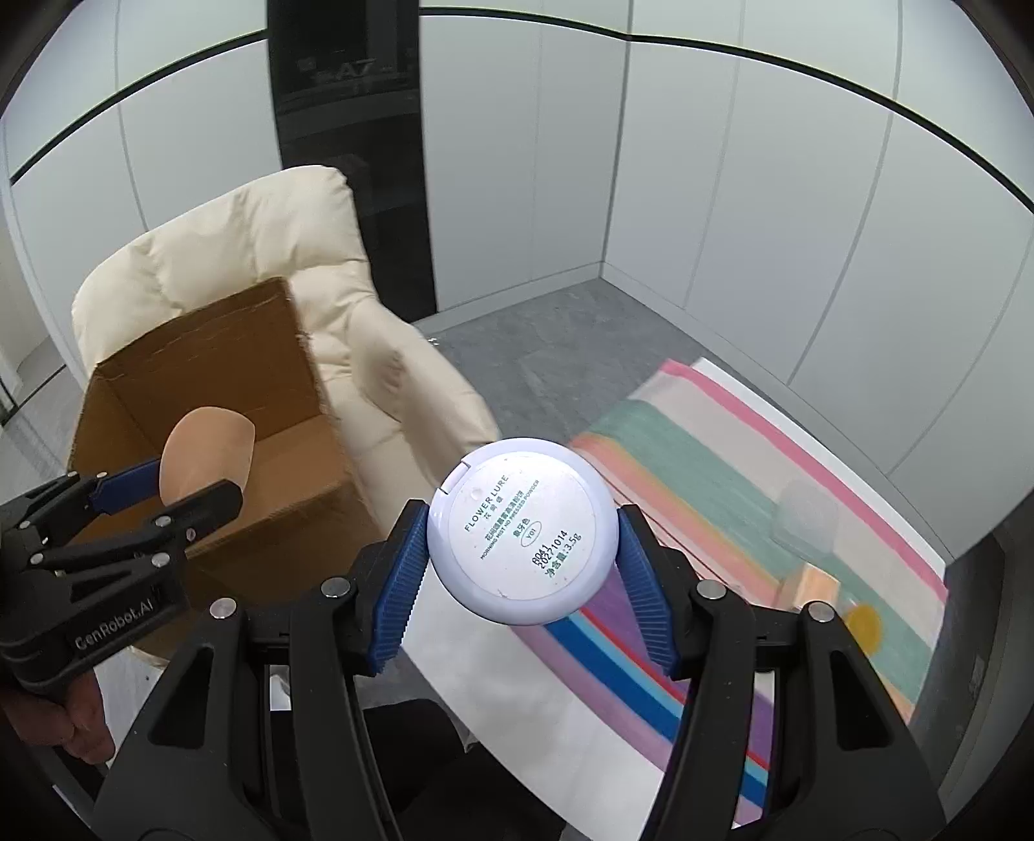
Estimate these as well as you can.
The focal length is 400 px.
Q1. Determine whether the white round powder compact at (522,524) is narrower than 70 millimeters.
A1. Yes.

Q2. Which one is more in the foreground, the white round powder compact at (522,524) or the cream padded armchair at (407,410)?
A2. white round powder compact

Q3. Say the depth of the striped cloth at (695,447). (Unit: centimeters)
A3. 44

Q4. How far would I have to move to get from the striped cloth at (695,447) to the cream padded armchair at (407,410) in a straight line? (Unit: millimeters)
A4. 342

